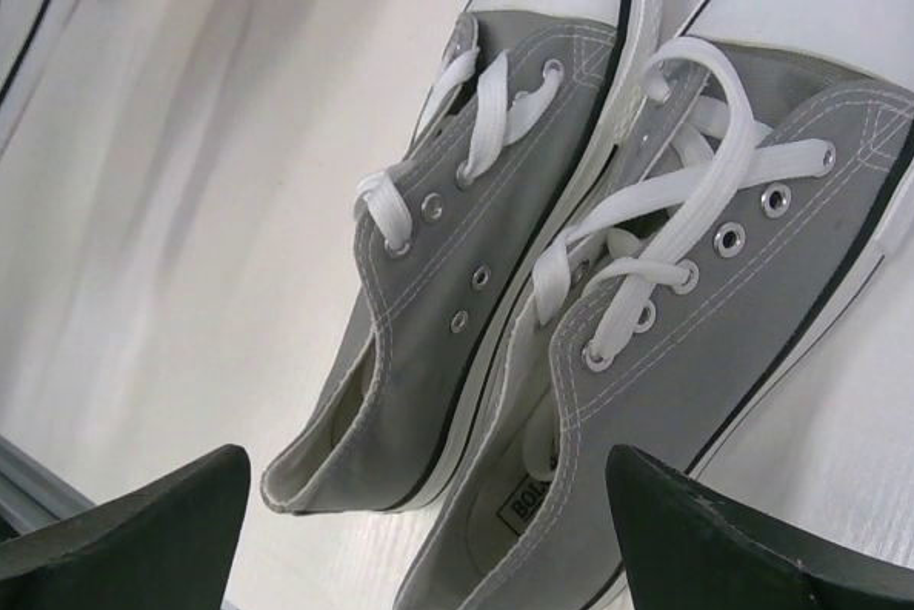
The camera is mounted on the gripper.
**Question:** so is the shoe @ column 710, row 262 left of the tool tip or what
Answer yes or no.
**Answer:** no

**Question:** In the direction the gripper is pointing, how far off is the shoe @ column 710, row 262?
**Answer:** 1.9 inches

